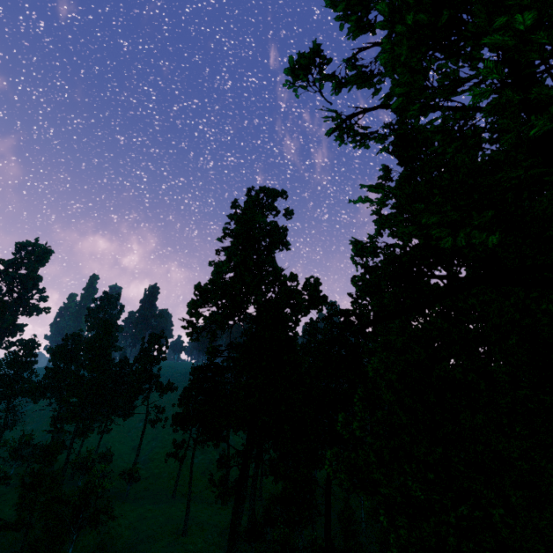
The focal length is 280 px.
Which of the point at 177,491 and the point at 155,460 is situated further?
the point at 155,460

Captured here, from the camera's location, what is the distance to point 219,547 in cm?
3940

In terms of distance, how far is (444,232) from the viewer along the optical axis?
5.71 metres

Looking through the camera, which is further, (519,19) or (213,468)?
(213,468)

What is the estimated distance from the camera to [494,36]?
309cm

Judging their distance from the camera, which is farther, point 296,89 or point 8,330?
point 8,330

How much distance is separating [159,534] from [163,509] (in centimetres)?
847

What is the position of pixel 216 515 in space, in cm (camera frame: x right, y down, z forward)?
(-1005, 4002, 4756)

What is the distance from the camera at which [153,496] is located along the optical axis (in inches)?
2094

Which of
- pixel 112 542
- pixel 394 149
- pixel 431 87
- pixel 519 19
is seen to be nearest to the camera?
pixel 519 19

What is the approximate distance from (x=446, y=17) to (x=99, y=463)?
3190 inches

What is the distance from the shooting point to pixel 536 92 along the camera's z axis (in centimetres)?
339

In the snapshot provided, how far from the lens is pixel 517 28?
115 inches

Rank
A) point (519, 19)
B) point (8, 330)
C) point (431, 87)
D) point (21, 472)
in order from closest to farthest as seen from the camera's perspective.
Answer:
1. point (519, 19)
2. point (431, 87)
3. point (21, 472)
4. point (8, 330)

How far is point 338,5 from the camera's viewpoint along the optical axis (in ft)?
29.3

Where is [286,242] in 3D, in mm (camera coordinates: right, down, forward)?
(1740, -5684, 46464)

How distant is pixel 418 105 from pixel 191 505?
2604 inches

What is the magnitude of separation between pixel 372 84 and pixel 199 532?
185 ft

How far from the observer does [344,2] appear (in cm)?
881

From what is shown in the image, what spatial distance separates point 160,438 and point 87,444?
18200mm

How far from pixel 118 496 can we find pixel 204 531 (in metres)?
21.0

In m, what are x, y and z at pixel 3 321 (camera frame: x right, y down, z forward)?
(-73.21, 12.02, 75.31)

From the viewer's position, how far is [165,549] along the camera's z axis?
123 ft
